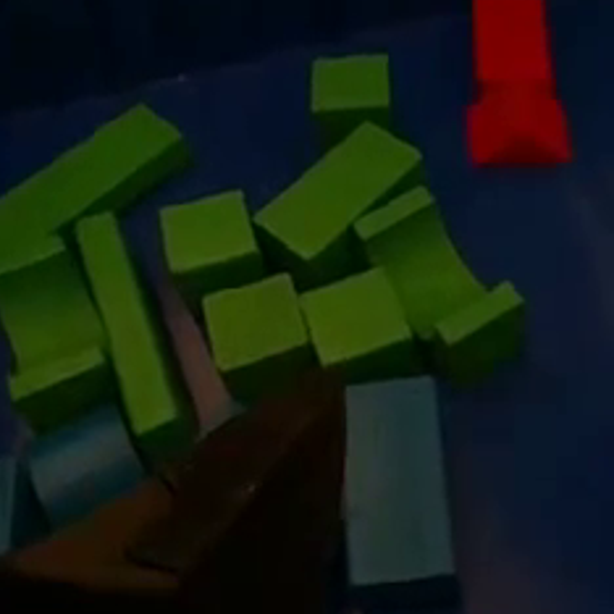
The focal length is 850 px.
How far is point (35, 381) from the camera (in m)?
0.264
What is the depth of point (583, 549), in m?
0.252
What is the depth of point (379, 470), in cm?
23.9
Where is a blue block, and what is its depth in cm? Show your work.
Position in the image: (394, 473)
Edges: (386, 381), (404, 593)
Size in pixels = √((404 - 386)² + (593 - 381)²) = 213 px
Physical size ≈ 6.0 cm
Depth = focal length · physical size / size in pixels = 850 · 6.0 / 213 = 23.9 cm
